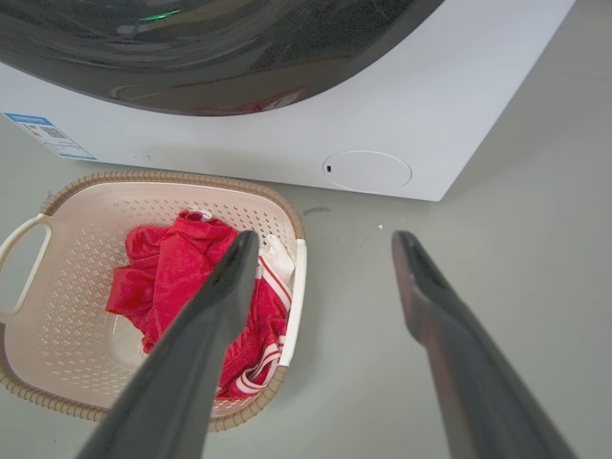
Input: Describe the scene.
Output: A gripper looks down at a pale basket holding crumpled red clothing with white stripes. The basket sits on a plain gray floor in front of a white appliance with a large dark round door. The floor to the right is mostly empty.
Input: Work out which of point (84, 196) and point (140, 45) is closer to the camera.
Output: point (140, 45)
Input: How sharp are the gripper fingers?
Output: Blurry and out of focus
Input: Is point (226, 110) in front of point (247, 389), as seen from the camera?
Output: yes
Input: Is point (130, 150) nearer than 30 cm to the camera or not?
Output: no
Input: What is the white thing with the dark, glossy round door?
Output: It looks like a front-loading washing machine or dryer.
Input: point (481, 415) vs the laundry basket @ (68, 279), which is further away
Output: the laundry basket @ (68, 279)
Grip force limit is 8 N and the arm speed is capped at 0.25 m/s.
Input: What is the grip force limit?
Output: The grip force limit is 8 N.
